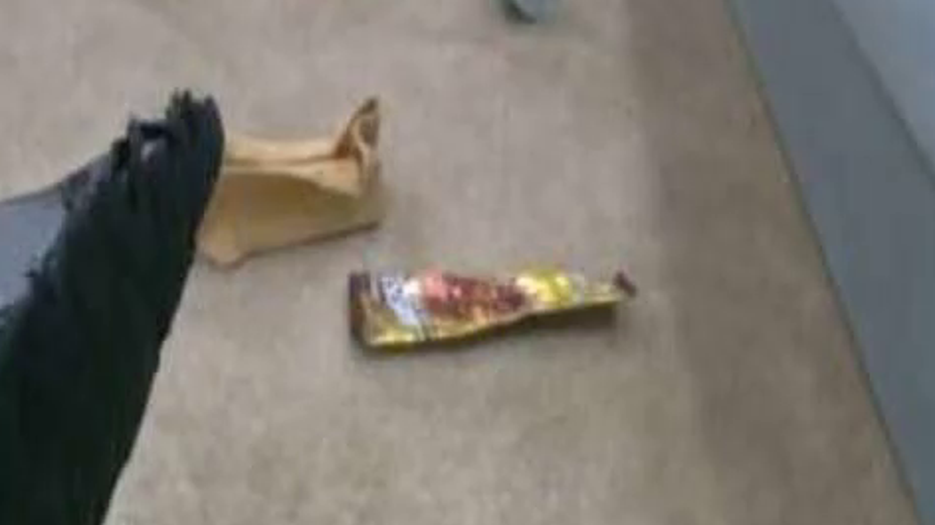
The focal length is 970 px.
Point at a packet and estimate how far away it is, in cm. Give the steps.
Position in the image: (484, 304)
Edge pixels: (349, 312), (611, 312)
Span in the image = 611 − 349 = 262 px
True span ≈ 20.6 cm
Depth = focal length × true span ÷ span in the image = 970 × 20.6 ÷ 262 = 76.3 cm
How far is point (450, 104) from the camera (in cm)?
98.6
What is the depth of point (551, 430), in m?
0.672
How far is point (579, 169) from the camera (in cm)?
91.7
